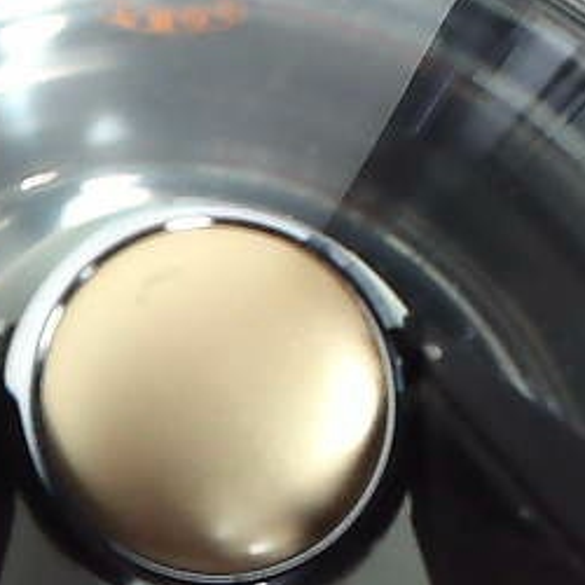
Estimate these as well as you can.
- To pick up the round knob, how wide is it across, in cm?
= 3.5
